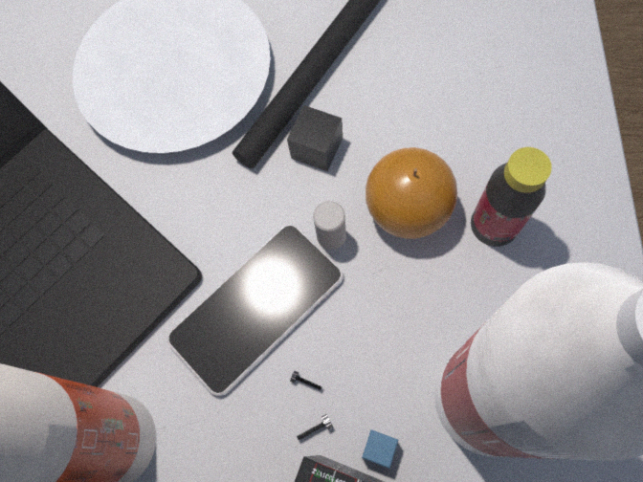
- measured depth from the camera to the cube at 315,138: 53.9 cm
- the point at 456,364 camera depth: 39.6 cm
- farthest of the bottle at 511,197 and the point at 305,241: The point at 305,241
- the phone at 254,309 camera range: 52.2 cm
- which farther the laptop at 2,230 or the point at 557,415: The laptop at 2,230
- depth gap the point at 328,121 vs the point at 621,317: 32.9 cm
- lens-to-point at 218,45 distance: 61.7 cm
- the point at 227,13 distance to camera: 61.7 cm
